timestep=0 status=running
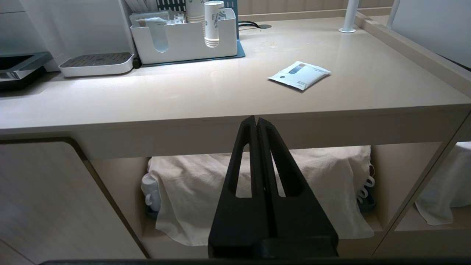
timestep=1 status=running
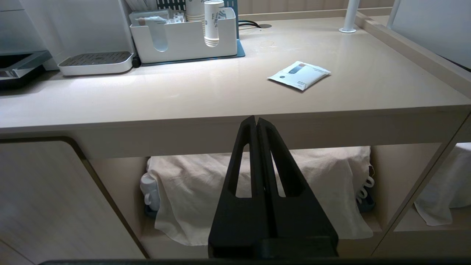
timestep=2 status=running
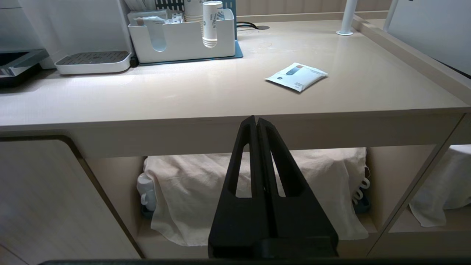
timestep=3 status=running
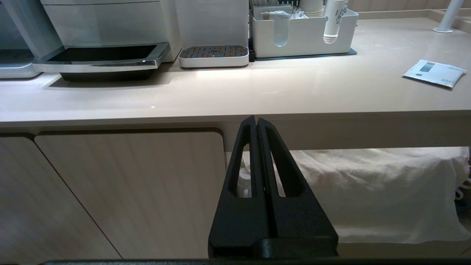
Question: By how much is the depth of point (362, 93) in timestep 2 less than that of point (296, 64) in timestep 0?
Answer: 10.0 cm

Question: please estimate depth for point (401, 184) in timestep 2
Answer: 65.9 cm

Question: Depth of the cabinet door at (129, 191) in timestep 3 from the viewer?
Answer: 60.8 cm

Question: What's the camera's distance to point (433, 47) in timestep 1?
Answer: 61.0 cm

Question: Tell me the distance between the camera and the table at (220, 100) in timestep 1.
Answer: 50.7 cm

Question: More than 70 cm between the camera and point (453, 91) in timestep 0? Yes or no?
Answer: no

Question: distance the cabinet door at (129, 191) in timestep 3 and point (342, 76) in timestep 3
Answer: 60.2 cm

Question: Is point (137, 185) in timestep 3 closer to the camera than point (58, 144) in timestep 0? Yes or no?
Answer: no

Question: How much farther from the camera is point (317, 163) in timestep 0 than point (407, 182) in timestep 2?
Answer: 11.3 cm

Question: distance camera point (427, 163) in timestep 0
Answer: 57.7 cm

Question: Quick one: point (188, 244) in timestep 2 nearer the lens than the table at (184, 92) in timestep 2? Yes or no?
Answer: no

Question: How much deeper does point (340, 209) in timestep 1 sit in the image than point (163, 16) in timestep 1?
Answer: 12.4 cm

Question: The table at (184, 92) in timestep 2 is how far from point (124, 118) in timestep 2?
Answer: 14.1 cm

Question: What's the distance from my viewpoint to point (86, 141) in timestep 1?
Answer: 50.0 cm

